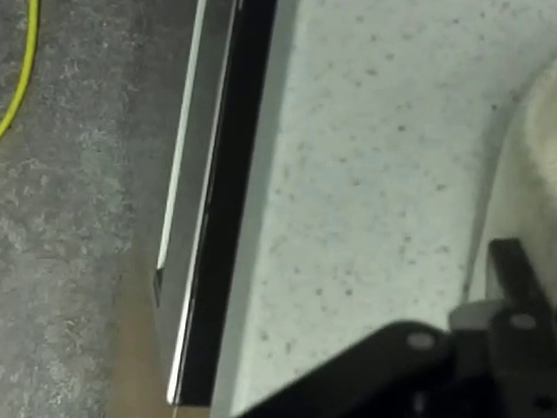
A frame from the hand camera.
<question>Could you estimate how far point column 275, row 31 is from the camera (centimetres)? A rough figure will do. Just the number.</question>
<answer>19</answer>
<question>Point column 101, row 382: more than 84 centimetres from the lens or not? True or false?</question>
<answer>True</answer>
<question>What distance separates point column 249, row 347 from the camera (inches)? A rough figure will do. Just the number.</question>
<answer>8</answer>
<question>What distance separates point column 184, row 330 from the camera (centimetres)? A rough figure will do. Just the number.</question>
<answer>21</answer>
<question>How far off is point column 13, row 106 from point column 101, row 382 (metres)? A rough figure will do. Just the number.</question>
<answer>0.40</answer>
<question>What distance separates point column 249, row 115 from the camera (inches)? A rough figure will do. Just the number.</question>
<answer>8</answer>
